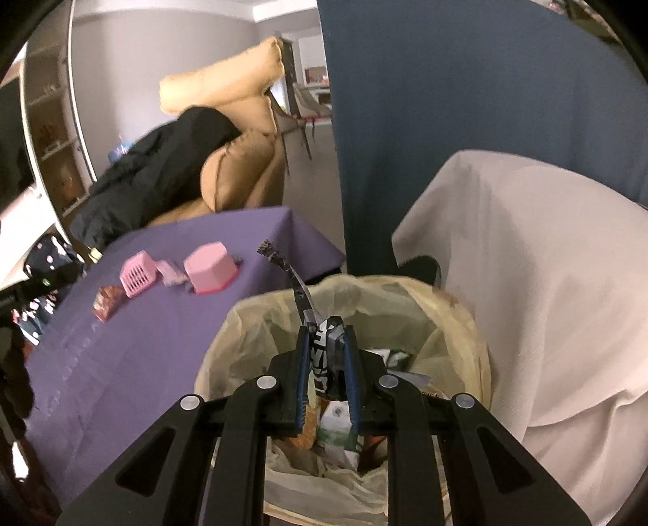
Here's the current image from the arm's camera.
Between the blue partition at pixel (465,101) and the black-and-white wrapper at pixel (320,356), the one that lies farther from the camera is the blue partition.
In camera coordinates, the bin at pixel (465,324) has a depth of 161 millimetres.
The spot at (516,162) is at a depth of 180 millimetres.
